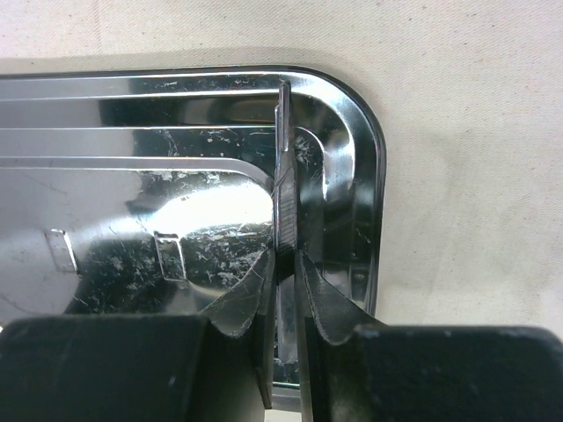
Check whether the distance from the camera to the surface at (418,223) exceeds 70 millimetres. Yes
Of the surface at (142,170) and the surface at (270,279), which is a longer way from the camera? The surface at (142,170) sits farther back.
If you measured from the camera, would the surface at (32,258) or the tray located at (176,114) be closer? The tray located at (176,114) is the nearer one.
I want to know how far the surface at (512,25) is from the camera. Measure in mm. No need to be exact. 107 millimetres, roughly.
What's the 3D distance the tray located at (176,114) to the surface at (417,273) in mm? No need to be exact. About 119 millimetres apart.
